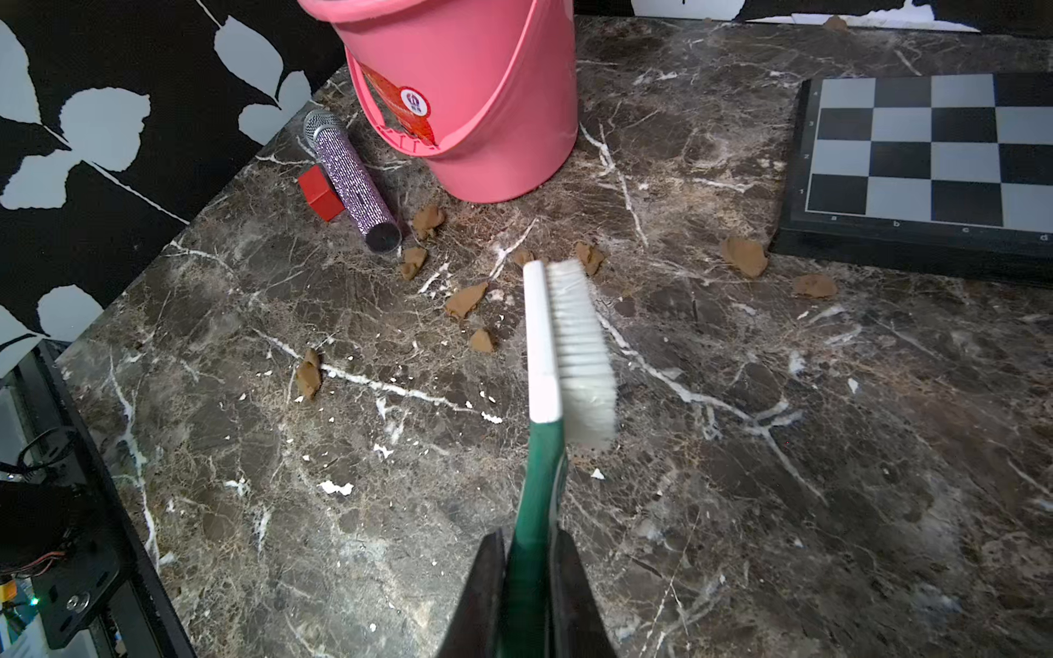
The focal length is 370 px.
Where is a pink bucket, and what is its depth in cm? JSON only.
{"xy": [466, 67], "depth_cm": 24.9}
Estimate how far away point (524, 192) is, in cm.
35.9
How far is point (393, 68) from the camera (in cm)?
25.5
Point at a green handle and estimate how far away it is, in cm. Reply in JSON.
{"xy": [524, 638], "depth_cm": 7.2}
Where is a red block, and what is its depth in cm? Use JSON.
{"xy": [323, 199], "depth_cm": 41.6}
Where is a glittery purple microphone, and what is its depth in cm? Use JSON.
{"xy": [323, 131], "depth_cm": 43.8}
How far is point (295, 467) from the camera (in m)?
0.31
